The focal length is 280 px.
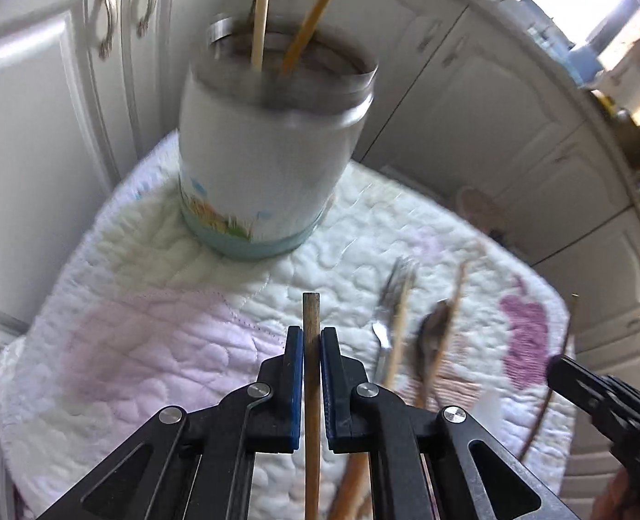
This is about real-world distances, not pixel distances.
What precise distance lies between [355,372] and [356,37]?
2.395 ft

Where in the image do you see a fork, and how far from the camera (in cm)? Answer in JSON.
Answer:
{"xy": [389, 309], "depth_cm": 20.4}

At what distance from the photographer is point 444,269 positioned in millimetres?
242

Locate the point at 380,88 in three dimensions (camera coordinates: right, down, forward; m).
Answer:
(0.164, -0.456, 0.645)

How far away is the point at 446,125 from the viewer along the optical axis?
2.222 feet

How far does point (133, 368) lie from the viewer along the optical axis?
0.130m

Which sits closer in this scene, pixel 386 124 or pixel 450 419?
pixel 450 419

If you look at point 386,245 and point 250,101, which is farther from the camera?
point 386,245

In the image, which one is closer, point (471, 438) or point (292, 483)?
point (471, 438)

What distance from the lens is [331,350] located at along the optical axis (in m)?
0.101

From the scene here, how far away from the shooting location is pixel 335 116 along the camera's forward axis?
0.345ft

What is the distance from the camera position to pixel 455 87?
57.0 cm

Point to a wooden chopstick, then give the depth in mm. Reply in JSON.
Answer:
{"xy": [312, 382], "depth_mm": 106}

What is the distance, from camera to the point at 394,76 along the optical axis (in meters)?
0.600

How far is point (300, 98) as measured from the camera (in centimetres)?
9.3

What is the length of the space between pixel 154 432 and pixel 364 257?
0.610 feet

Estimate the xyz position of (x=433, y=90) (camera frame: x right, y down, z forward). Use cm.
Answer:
(29.7, -44.2, 59.9)

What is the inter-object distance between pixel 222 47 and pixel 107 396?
199 mm

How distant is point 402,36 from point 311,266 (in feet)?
2.113

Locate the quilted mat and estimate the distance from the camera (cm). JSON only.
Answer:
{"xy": [152, 318], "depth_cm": 14.7}
